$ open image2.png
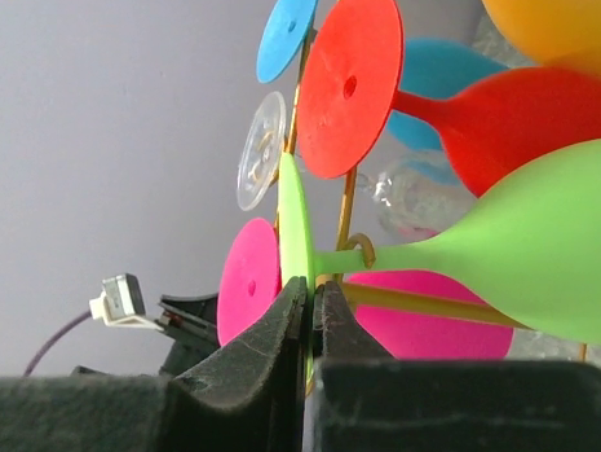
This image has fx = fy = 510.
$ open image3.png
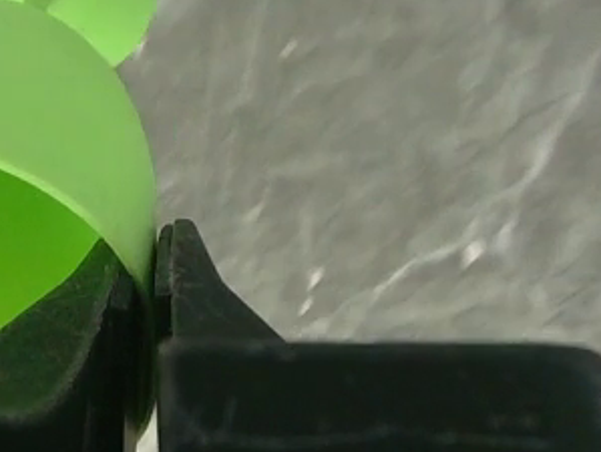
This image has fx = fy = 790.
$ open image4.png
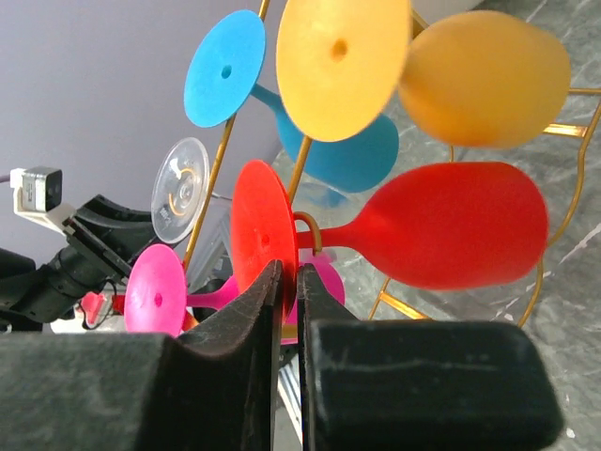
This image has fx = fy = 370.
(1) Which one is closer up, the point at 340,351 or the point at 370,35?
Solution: The point at 340,351.
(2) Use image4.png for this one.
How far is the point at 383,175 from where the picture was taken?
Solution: 32 cm.
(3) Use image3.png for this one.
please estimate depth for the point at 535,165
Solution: Around 39 cm.
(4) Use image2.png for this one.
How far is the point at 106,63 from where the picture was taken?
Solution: 66 cm, roughly.
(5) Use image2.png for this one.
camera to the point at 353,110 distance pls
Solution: Around 19 cm.
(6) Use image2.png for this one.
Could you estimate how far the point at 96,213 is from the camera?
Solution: 70 cm, roughly.
